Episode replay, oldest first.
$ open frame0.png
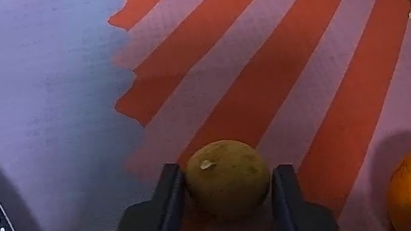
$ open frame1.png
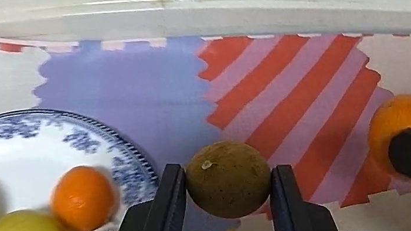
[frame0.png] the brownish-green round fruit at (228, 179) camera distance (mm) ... 113
